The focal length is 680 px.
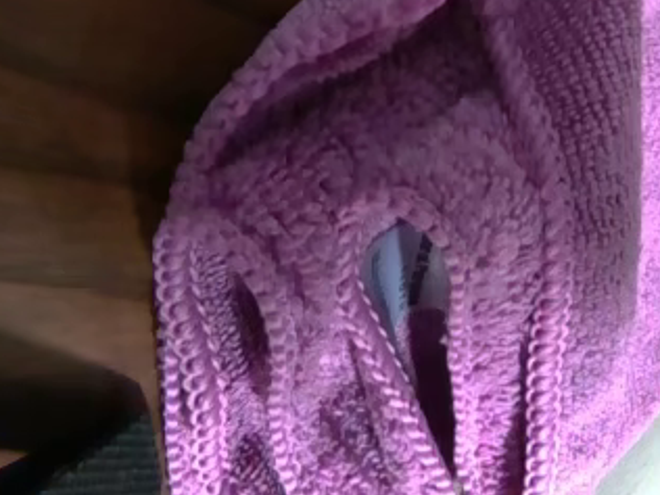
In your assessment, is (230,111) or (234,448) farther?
(234,448)

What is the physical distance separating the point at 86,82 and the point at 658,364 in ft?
0.39

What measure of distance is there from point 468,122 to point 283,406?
4.5cm

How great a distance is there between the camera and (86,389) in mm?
98

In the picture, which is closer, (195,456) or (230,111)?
(230,111)

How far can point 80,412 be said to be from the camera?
9.9 centimetres

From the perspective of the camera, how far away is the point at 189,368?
9.4 cm

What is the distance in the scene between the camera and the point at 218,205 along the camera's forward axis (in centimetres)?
8.0

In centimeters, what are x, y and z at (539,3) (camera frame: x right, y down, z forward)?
(2.9, -3.4, 8.8)

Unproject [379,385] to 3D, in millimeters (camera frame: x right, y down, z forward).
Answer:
(7, 19, 94)

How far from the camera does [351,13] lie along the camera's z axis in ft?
0.26

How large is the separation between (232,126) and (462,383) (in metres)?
0.05

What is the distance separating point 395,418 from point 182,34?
0.06 meters

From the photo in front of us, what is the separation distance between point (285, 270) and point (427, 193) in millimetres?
19

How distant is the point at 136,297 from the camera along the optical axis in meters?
0.10

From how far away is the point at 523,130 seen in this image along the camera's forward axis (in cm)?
8.6

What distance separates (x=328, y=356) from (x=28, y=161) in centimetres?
4.2

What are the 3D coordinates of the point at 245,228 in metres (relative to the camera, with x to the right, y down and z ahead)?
(-0.009, -0.002, 0.080)

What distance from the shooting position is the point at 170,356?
0.317 ft

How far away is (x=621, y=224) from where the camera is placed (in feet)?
0.31
